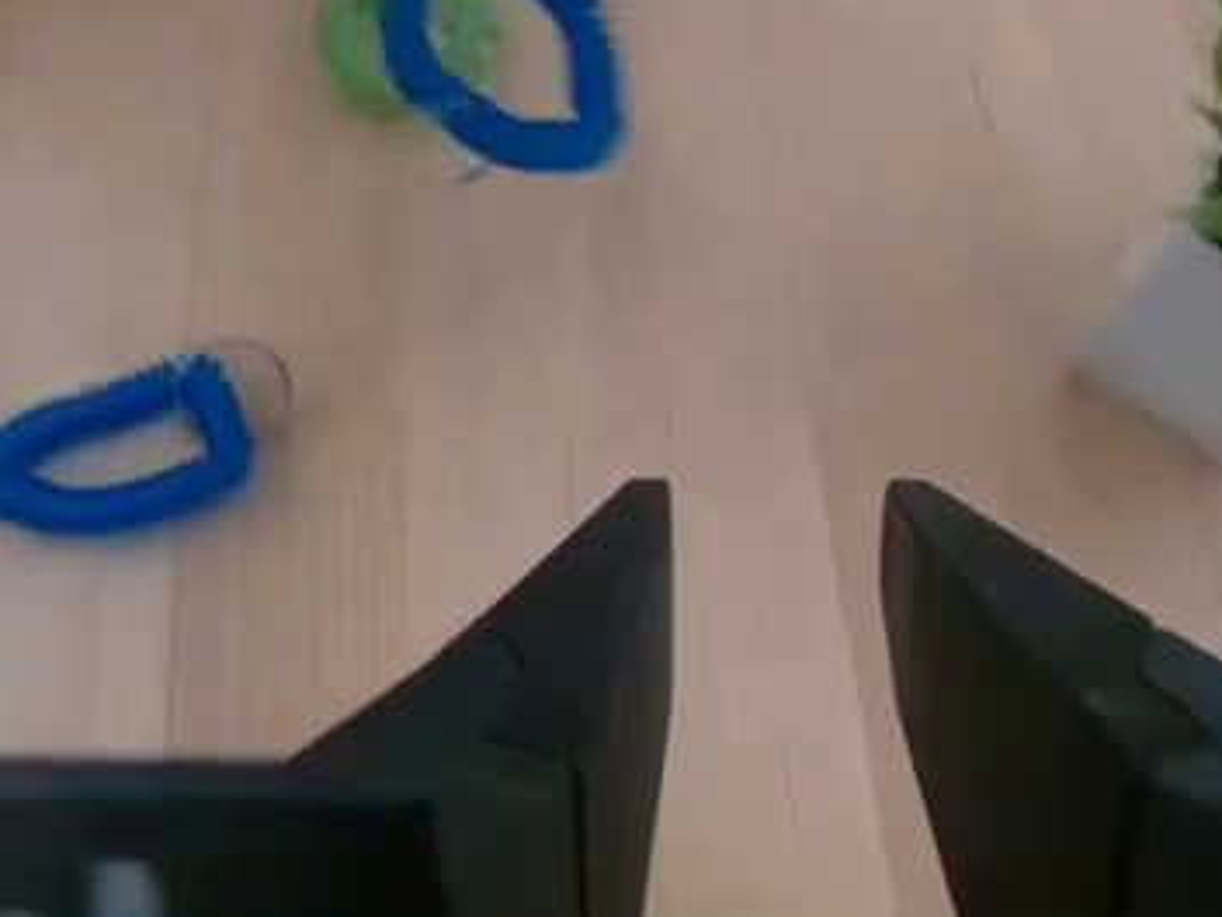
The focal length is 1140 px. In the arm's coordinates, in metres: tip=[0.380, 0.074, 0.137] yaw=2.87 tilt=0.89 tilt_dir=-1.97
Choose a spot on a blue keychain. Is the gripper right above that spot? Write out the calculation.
Blue keychain: pixel (182, 387)
Spot straight below the gripper: (611, 792)
Offset right in the picture ≈ -0.095 m
Offset up in the picture ≈ 0.076 m
Picture right, in the arm's axes = (cos(yaw), sin(yaw)) = (cos(2.87), sin(2.87)) = (-0.963, 0.268)
Picture up, in the arm's axes = (-sin(yaw), cos(yaw)) = (-0.268, -0.963)
Move = offset right × picture right + offset up × picture up = -0.095 × (-0.963, 0.268) + 0.076 × (-0.268, -0.963) = (0.071, -0.099) m
New position = tip + move = (0.380, 0.074) + (0.071, -0.099) = (0.451, -0.025) m
Distance to move = √(0.071² + (-0.099)²) = 0.122 m
Lined up (within 0.02 m)? 0.122 ≥ 0.02, so no
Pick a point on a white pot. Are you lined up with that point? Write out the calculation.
White pot: pixel (1213, 352)
Spot straight below the gripper: (611, 792)
Offset right in the picture ≈ 0.121 m
Offset up in the picture ≈ 0.086 m
Picture right, in the arm's axes = (cos(yaw), sin(yaw)) = (cos(2.87), sin(2.87)) = (-0.963, 0.268)
Picture up, in the arm's axes = (-sin(yaw), cos(yaw)) = (-0.268, -0.963)
Move = offset right × picture right + offset up × picture up = 0.121 × (-0.963, 0.268) + 0.086 × (-0.268, -0.963) = (-0.140, -0.050) m
New position = tip + move = (0.380, 0.074) + (-0.140, -0.050) = (0.240, 0.024) m
Distance to move = √((-0.140)² + (-0.050)²) = 0.149 m
Lined up (within 0.02 m)? 0.149 ≥ 0.02, so no
